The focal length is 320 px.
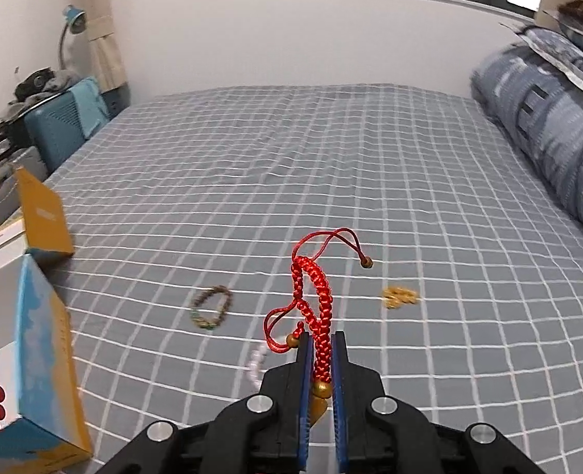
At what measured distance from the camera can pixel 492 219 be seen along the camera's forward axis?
500mm

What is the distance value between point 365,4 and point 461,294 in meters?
1.018

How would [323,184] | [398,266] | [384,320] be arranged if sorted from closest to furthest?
[384,320]
[398,266]
[323,184]

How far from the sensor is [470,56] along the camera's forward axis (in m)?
0.878

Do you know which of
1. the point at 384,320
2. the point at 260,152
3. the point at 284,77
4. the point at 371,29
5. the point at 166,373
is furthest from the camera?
the point at 284,77

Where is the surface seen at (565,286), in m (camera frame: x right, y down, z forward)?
(0.404, 0.065, 0.339)

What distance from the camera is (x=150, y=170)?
76.9cm

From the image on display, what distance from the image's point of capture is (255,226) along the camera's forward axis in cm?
52.6

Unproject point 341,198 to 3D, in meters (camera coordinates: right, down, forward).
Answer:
(0.091, -0.071, 0.582)

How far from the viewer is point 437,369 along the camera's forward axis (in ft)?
0.936

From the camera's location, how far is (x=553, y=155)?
51.6cm

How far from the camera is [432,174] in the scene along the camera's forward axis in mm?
644

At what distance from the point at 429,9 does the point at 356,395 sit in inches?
47.35

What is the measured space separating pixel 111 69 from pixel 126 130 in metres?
0.342

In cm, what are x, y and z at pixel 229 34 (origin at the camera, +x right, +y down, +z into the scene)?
(-25.1, -76.7, 101.4)

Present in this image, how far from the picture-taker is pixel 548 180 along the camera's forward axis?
23.03 inches

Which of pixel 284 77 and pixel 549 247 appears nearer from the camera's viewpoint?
pixel 549 247

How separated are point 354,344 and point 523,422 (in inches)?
8.22

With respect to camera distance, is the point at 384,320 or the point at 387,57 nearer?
the point at 384,320

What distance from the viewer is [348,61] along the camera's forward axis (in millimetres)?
1012

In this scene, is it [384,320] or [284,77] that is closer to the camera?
[384,320]

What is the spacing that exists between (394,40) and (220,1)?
2.141ft

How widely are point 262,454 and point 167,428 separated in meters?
0.023
